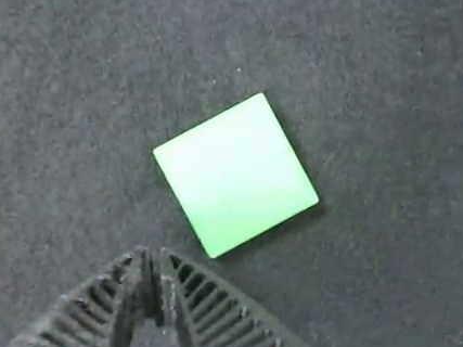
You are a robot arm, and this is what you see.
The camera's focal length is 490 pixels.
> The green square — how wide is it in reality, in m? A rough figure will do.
0.03
